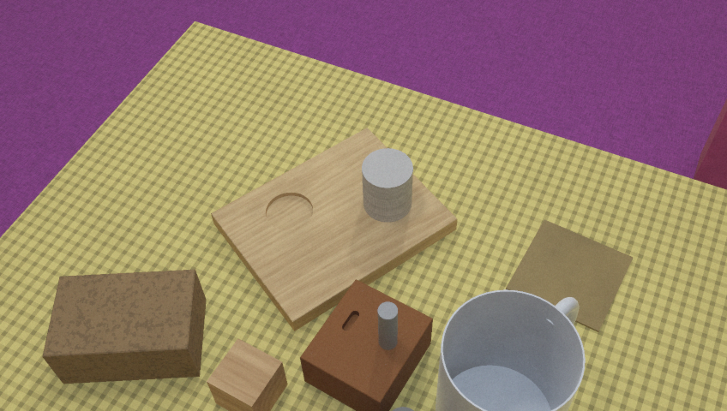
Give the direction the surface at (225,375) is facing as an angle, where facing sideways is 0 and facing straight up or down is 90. Around 90°
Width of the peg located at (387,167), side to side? Around 4 centimetres
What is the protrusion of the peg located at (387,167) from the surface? Around 5 centimetres
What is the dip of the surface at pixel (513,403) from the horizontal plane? Around 0°
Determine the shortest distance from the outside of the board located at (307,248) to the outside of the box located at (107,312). Around 4 centimetres
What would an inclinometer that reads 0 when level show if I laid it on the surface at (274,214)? Around 0°
